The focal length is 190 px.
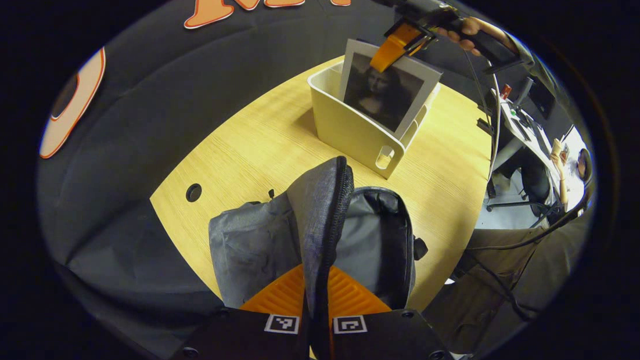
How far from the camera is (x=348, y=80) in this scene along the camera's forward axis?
292 mm

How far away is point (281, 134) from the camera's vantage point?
1.574ft

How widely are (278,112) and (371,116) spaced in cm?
30.7

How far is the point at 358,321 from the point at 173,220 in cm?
52.1

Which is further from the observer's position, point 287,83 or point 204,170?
point 287,83

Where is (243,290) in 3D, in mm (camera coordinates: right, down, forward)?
(-144, 235, 272)

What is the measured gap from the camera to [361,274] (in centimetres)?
28.8

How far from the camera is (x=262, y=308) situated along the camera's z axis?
6.9 cm

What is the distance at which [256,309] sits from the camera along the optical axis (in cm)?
6.7

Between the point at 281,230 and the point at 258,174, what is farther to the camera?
the point at 258,174

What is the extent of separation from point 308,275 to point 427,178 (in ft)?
1.381

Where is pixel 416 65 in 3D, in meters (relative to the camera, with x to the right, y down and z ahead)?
(0.135, -0.185, 0.186)

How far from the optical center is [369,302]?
78mm

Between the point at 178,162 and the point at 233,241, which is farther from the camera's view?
the point at 178,162

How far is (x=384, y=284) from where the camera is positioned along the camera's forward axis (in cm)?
27.2

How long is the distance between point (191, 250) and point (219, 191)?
18.6 centimetres

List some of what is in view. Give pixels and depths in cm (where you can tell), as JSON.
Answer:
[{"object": "table", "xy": [268, 147], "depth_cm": 46.1}, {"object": "schoolbag", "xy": [314, 234]}]

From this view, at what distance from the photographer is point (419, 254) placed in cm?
31.0
